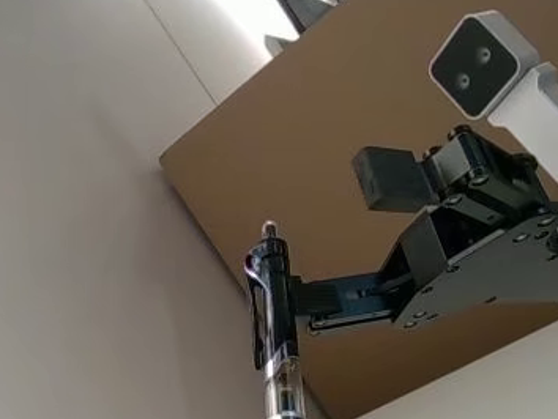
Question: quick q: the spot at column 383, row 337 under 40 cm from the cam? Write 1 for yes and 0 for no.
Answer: 0

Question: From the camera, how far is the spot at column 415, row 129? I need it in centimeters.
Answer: 81 cm

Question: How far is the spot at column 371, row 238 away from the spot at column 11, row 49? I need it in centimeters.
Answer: 54 cm

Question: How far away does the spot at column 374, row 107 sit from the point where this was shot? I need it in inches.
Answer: 32 in

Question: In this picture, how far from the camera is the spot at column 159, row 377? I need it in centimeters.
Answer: 80 cm

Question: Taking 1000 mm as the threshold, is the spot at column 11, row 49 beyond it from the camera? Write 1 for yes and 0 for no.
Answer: 0

